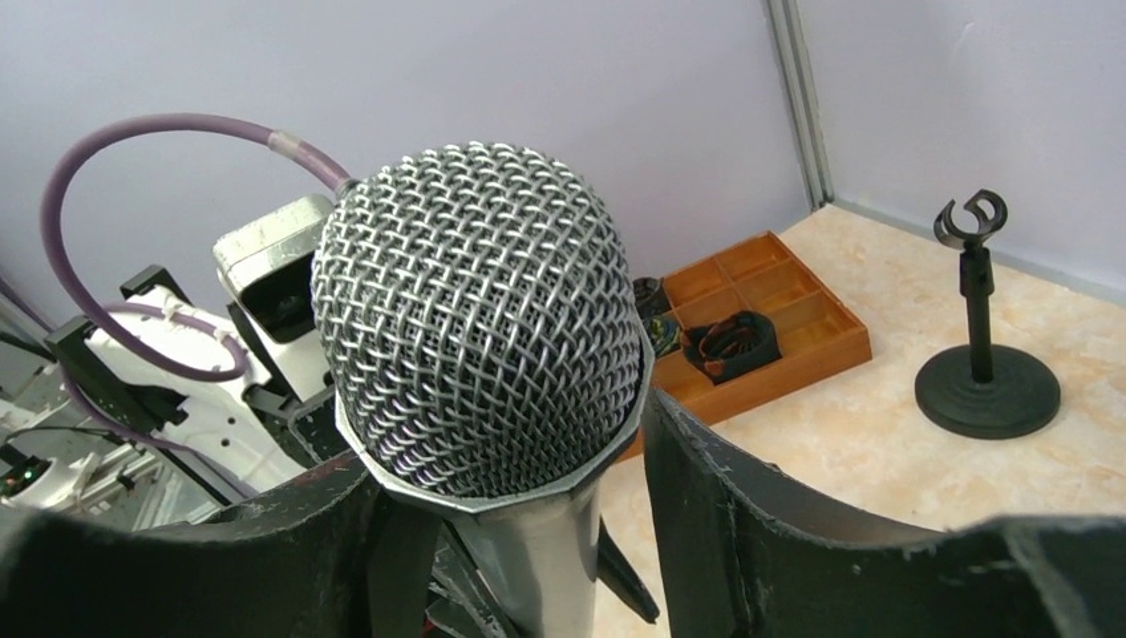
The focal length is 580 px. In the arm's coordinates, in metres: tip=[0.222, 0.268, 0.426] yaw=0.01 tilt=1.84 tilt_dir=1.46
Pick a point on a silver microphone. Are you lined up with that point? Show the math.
Silver microphone: at (486, 344)
Going straight down, the gripper lands: below the picture
Gap right in the picture ≈ 0.013 m
Gap up in the picture ≈ -0.051 m (measured parallel to the ground, though from here the point appears above the landing spot)
Picture right, in the arm's axes = (cos(yaw), sin(yaw)) = (cos(0.01), sin(0.01)) = (1.000, 0.010)
Picture up, in the arm's axes = (-sin(yaw), cos(yaw)) = (-0.010, 1.000)
Move = gap right × picture right + gap up × picture up = 0.013 × (1.000, 0.010) + (-0.051) × (-0.010, 1.000) = (0.014, -0.051) m
Target = tip + move = (0.222, 0.268) + (0.014, -0.051) = (0.236, 0.217) m
Length of the move = √(0.014² + (-0.051)²) = 0.053 m
Lined up (within 0.02 m)? 0.053 ≥ 0.02, so no
